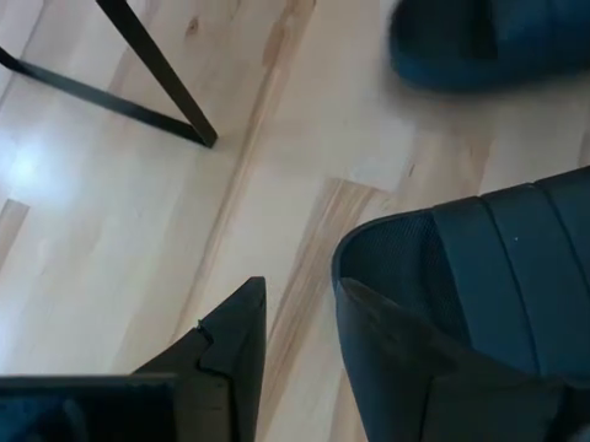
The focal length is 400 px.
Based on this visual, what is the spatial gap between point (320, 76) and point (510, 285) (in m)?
0.169

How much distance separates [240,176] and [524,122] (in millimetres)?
169

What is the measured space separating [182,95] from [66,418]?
19.2 cm

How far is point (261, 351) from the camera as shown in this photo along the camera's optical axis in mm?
90

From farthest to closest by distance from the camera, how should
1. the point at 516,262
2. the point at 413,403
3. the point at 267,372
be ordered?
the point at 267,372, the point at 516,262, the point at 413,403

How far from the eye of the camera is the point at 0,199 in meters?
0.273

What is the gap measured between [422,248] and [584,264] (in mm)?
65

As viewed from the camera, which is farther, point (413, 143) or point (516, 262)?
point (413, 143)

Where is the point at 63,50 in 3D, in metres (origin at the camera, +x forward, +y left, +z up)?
(0.295, 0.180, 0.132)

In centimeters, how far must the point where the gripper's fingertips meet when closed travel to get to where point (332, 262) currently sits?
10.7

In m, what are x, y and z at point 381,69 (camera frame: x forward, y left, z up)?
(0.256, -0.054, 0.096)

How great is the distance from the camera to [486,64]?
8.84 inches

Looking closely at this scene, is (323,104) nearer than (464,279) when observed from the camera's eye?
No

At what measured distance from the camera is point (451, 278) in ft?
0.569

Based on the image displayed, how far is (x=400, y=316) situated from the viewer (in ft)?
0.267

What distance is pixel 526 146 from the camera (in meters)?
0.234

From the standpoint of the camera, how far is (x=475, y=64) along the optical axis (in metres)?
0.225

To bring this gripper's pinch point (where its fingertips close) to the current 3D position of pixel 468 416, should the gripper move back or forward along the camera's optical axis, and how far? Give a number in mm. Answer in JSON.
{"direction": "back", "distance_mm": 60}

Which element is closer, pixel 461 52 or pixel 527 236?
pixel 527 236

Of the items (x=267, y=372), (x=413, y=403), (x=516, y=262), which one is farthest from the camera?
(x=267, y=372)

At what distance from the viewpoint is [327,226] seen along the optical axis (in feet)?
0.780

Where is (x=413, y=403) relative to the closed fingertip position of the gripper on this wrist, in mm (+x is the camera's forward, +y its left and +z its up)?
(-46, -17, -9)

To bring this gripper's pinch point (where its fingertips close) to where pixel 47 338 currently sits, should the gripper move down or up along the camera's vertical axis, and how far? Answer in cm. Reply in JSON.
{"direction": "down", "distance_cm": 5.6}

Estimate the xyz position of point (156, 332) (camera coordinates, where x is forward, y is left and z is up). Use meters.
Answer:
(0.237, 0.085, -0.068)

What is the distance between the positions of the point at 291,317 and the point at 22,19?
322 millimetres

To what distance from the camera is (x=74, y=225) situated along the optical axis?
261 mm

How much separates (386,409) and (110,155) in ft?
0.843
